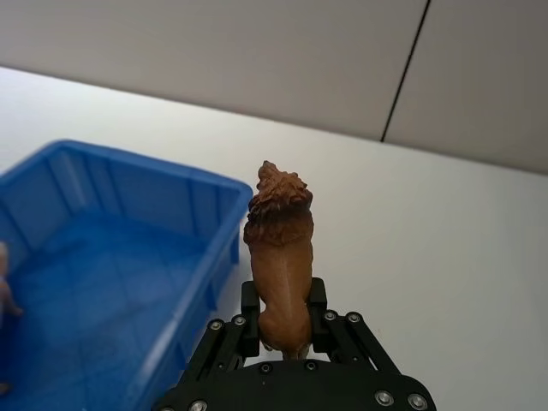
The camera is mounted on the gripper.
narrower than 0.06 meters, the brown doll seen at x=278, y=230? Yes or no?
yes
I'm curious how long the brown doll seen at x=278, y=230 is. A rough figure will do.
0.08 meters
